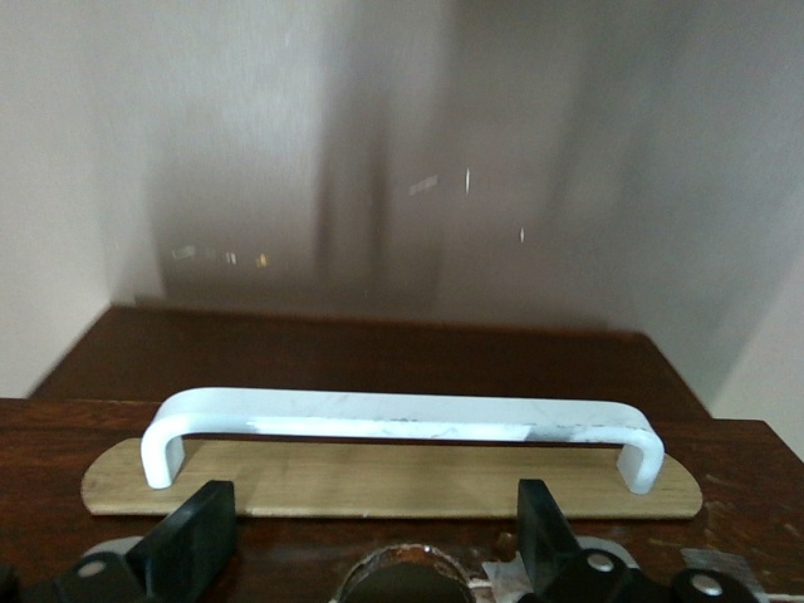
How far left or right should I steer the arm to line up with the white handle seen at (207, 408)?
About 5.0 centimetres to the left, I think.
